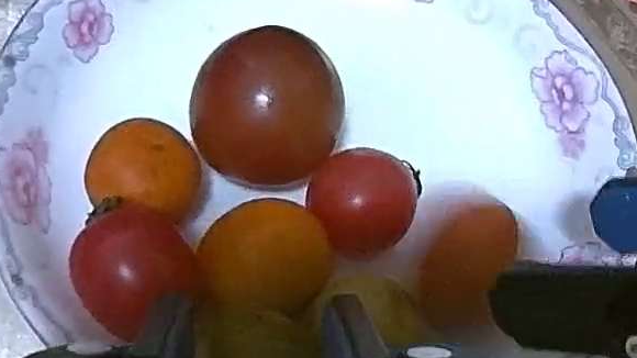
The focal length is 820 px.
### Is the red tomato at <362, 193> to the right of the dark red round fruit at <265, 99> or to the left of it, in the image?
a) right
b) left
a)

### Is the red tomato at <362, 193> less wide than 1.8 centimetres?
a) Yes
b) No
b)

### Move the white floral plate at <467, 75>, not the camera: which way, horizontally, gets it centred in the image?
a) left
b) right
a)

### To drag the dark red round fruit at <265, 99> across to the red tomato at <362, 193>, does it go up or down in the image?
a) up
b) down
b)

### Take the white floral plate at <467, 75> as the reference point: in the frame, is the red tomato at <362, 193> up or down from it?
a) up
b) down
b)

